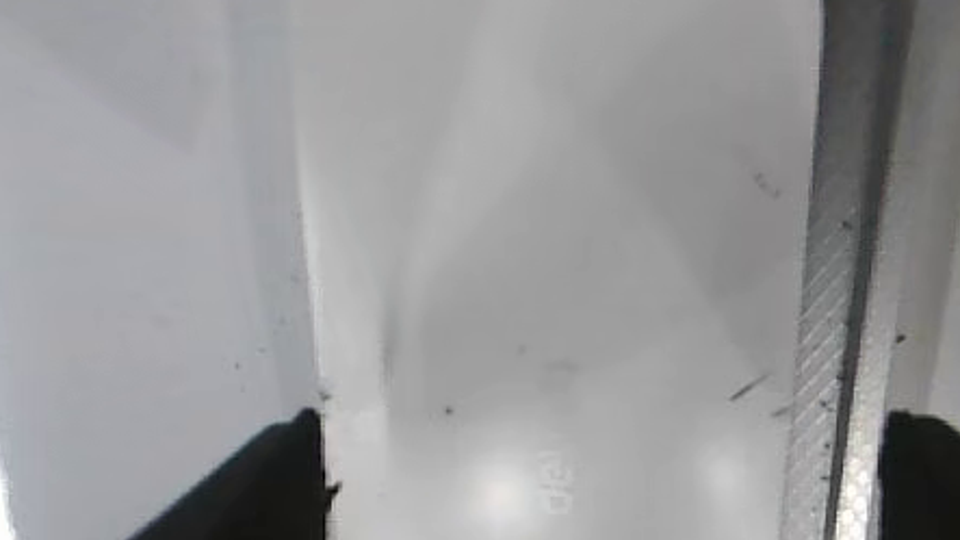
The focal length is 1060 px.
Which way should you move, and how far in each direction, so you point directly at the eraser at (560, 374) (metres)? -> 0.004 metres left; 0.006 metres up
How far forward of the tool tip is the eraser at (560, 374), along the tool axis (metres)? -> around 0.016 metres
